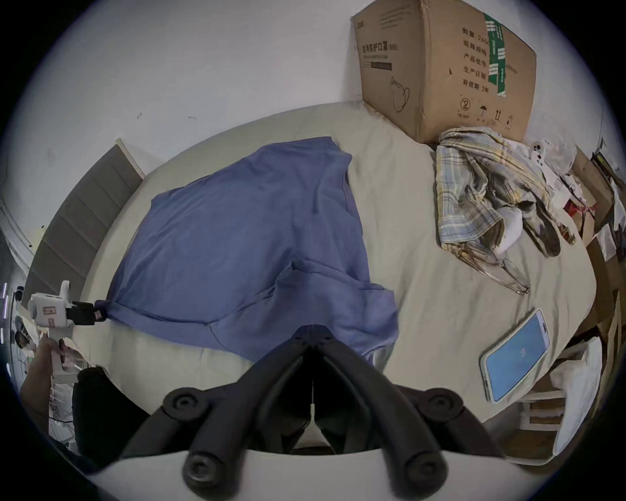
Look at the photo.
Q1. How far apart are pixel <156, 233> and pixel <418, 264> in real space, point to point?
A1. 0.596 meters

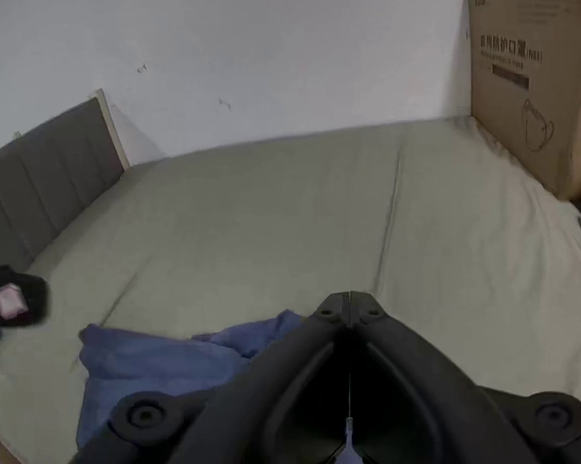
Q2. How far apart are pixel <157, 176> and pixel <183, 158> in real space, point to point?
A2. 0.153 meters

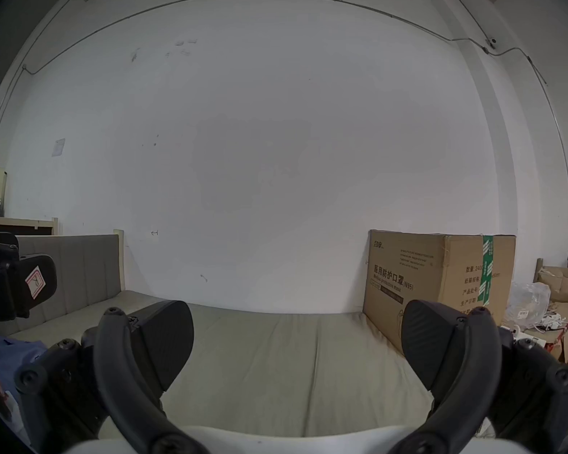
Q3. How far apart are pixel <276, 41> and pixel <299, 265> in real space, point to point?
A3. 1.580 meters

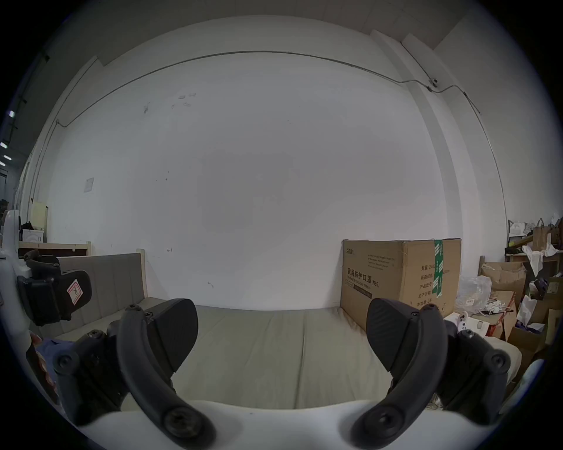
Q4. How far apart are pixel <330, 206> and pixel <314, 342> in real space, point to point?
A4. 0.876 meters

